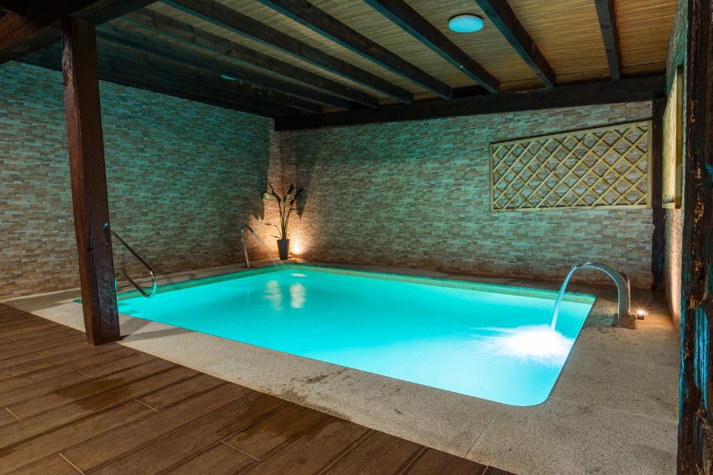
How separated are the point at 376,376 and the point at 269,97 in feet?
16.7

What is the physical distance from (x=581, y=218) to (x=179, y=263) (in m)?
5.65

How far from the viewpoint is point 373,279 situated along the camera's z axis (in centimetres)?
612

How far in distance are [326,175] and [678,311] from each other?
5447 mm

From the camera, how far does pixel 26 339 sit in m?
3.11

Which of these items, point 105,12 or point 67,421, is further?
point 105,12

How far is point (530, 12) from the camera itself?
350 cm

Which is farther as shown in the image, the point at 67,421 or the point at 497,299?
the point at 497,299

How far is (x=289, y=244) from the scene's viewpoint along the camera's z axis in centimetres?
788

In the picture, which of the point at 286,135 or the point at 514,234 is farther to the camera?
the point at 286,135

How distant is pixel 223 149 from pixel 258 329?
3.74 metres

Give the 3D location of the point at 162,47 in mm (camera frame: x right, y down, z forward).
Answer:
(-2038, -1997, 4406)

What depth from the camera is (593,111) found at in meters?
4.94

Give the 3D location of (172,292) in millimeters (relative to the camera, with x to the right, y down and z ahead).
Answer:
(-2392, 714, 5445)

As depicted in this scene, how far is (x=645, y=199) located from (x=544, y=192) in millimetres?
1068

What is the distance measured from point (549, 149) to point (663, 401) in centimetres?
394

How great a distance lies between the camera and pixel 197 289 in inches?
223

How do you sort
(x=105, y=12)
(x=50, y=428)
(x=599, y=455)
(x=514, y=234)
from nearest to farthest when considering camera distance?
(x=599, y=455) → (x=50, y=428) → (x=105, y=12) → (x=514, y=234)

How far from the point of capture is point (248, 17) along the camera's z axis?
12.2ft

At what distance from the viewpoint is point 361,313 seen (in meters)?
4.84

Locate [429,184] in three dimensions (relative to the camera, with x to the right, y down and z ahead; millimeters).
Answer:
(1083, -788, 6242)

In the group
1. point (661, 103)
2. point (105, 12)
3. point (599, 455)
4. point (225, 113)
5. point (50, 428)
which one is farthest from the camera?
point (225, 113)

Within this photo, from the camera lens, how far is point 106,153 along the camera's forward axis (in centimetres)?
554
